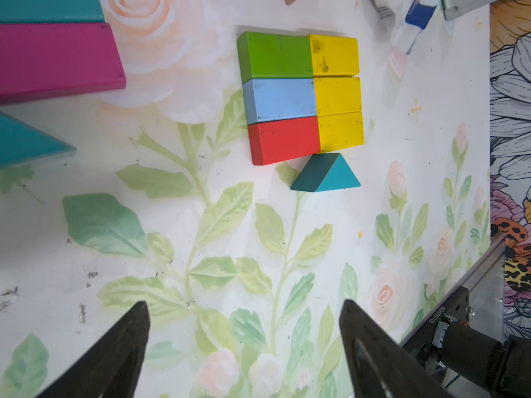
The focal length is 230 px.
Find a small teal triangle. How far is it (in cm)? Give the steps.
Position in the image: (331, 175)
Edges: (322, 153), (326, 191)
Size in the image = sqrt((326 - 322)^2 + (191 - 153)^2) = 38 px
Real size ≈ 3.4 cm
Depth = focal length * real size / size in the image = 230 * 3.4 / 38 = 20.6 cm
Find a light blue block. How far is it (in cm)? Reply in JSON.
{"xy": [280, 100], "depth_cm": 18.0}
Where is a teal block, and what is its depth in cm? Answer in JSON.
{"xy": [16, 0], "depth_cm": 10.6}
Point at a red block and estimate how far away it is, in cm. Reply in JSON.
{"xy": [283, 139], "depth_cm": 18.4}
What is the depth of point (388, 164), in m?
0.28
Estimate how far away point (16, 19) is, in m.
0.11
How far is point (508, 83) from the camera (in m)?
0.44
